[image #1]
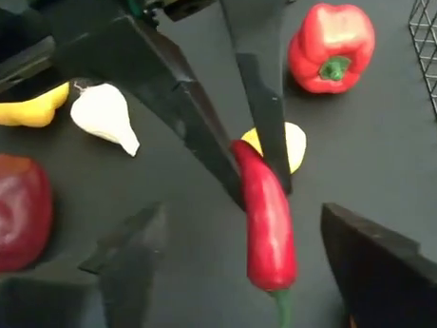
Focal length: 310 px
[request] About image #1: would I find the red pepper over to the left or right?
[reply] Right.
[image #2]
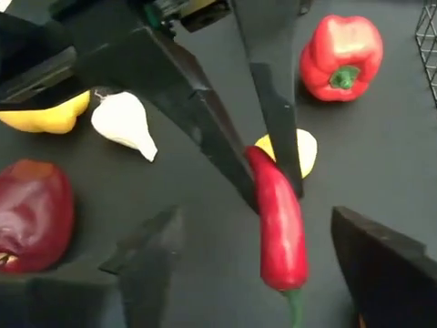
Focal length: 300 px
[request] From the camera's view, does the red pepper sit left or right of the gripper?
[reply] Right.
